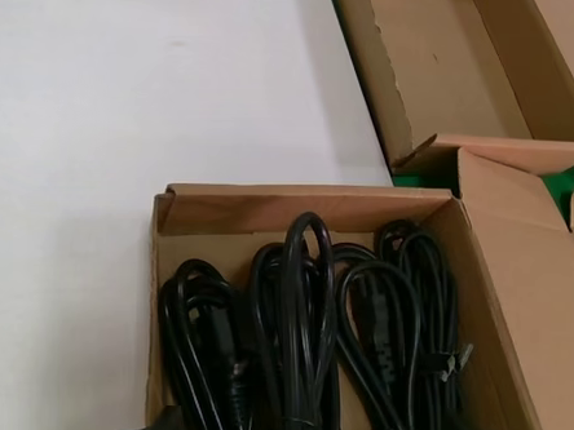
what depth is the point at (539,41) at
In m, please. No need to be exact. Approx. 0.47 metres
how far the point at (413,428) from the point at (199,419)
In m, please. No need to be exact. Approx. 0.12 metres
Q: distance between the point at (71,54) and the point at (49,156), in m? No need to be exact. Approx. 0.08 metres
